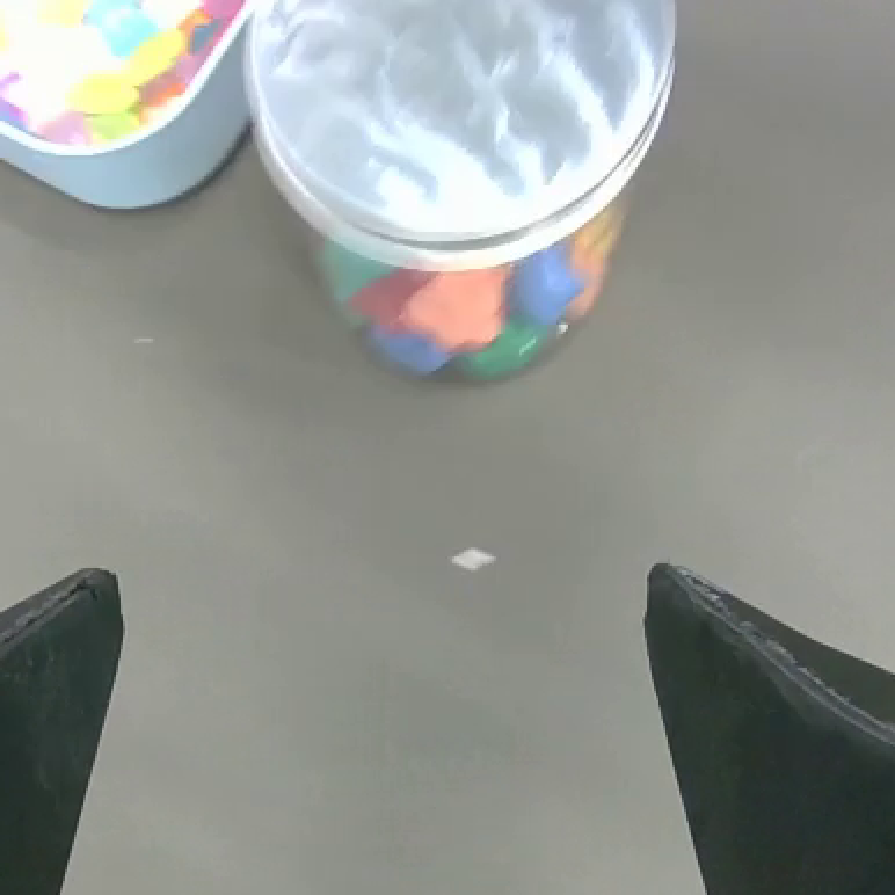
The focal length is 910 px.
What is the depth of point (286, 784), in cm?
25.4
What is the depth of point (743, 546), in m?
0.251
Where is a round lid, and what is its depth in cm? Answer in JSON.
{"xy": [457, 73], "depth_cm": 17.6}
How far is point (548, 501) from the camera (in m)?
0.260
